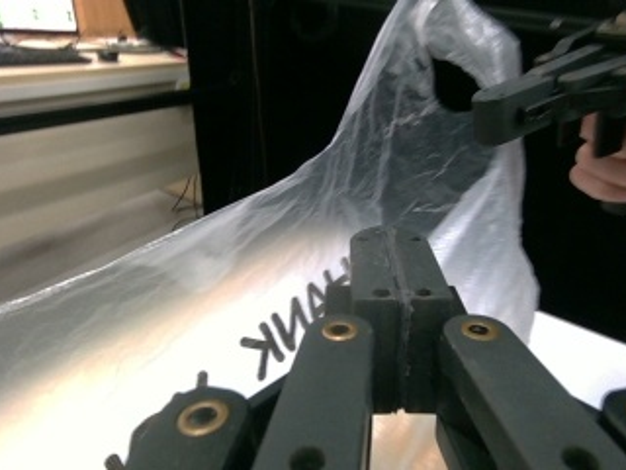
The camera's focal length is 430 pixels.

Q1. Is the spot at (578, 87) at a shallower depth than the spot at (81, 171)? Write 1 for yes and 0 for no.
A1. 1

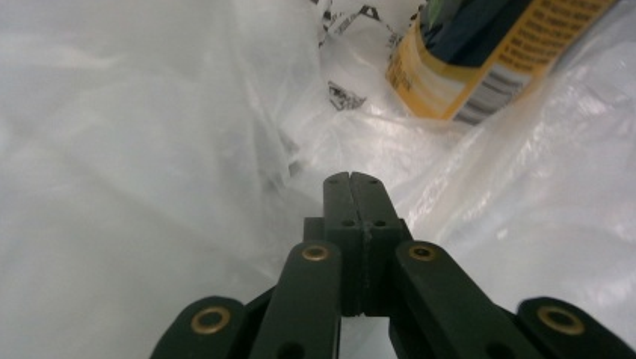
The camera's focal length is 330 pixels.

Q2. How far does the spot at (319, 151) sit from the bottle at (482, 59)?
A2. 6.7 cm

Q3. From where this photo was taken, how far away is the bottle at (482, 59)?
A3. 11.6 cm

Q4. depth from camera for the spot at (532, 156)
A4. 12.2 cm

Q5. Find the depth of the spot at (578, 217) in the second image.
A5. 12.1 cm

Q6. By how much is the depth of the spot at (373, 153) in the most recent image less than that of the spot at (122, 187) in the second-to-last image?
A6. 154.6 cm

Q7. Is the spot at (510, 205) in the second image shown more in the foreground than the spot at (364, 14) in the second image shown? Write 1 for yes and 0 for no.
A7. 1

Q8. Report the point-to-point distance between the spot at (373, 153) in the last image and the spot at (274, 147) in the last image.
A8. 3.6 cm

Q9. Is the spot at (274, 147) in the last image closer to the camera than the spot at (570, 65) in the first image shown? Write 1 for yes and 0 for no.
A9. 1

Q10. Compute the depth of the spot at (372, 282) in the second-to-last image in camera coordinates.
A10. 8.5 cm

